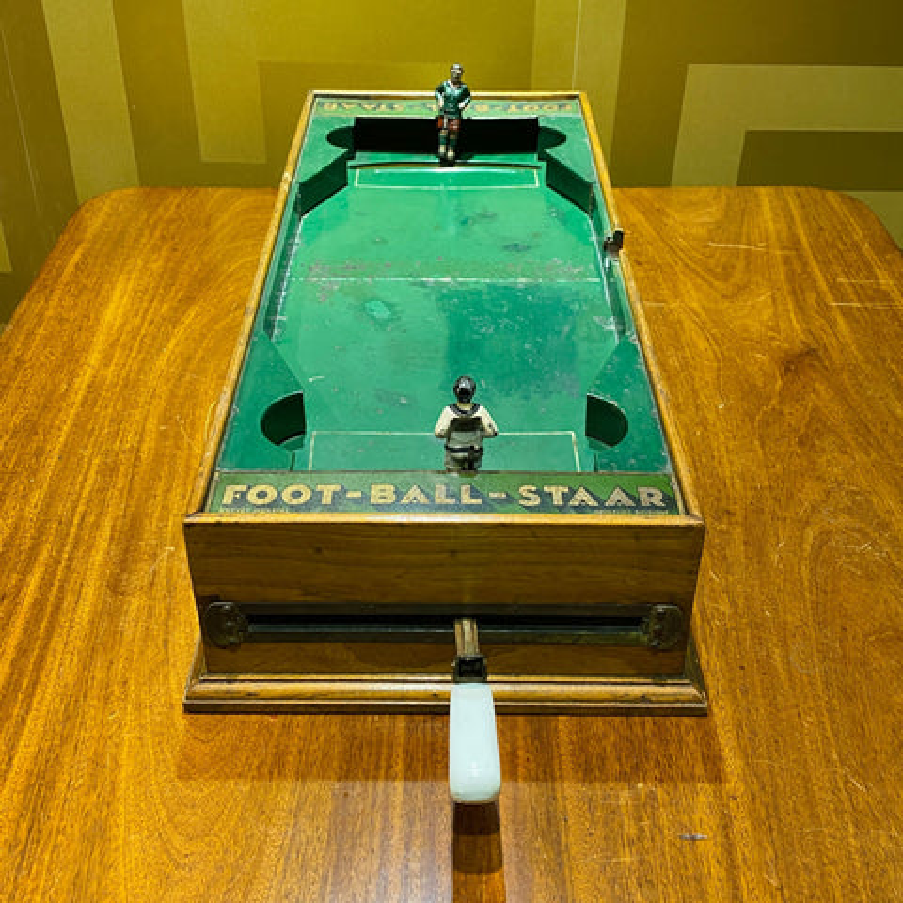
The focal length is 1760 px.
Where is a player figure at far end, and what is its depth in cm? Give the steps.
Pixel: (450, 113)
Edge pixels: (444, 164), (458, 63)
Span in the image = √((458 - 444)² + (164 - 63)²) = 102 px
Actual span ≈ 9.8 cm
Distance from the camera = focal length × actual span / span in the image = 1760 × 9.8 / 102 = 169.1 cm
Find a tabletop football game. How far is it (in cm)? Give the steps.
Pixel: (411, 435)
Edge pixels: (444, 706), (456, 91)
Span in the image = √((456 - 444)² + (706 - 91)²) = 615 px
Actual span ≈ 43.6 cm
Distance from the camera = focal length × actual span / span in the image = 1760 × 43.6 / 615 = 124.8 cm
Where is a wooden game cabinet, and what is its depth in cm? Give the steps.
Pixel: (433, 578)
Edge pixels: (196, 578), (693, 589)
Span in the image = √((693 - 196)² + (589 - 578)²) = 497 px
Actual span ≈ 32.7 cm
Distance from the camera = focal length × actual span / span in the image = 1760 × 32.7 / 497 = 115.8 cm
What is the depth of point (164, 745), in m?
1.159
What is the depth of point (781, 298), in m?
1.641
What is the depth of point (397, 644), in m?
1.172
